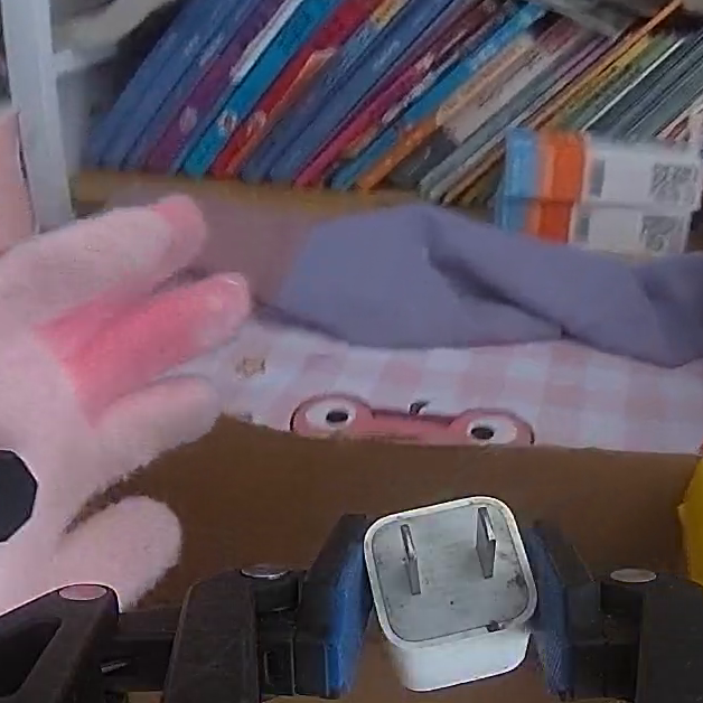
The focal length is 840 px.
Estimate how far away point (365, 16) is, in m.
0.630
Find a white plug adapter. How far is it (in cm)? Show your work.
Pixel: (456, 592)
Edge pixels: (433, 505), (475, 682)
Size in the image = √((475 - 433)² + (682 - 505)²) = 182 px
Actual size ≈ 2.7 cm
Depth = focal length · actual size / size in the image = 840 · 2.7 / 182 = 12.5 cm
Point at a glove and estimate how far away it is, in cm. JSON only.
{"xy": [69, 380], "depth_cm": 16.7}
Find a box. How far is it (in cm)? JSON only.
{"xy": [428, 480], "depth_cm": 29.5}
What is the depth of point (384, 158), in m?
0.685
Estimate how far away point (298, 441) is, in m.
0.296
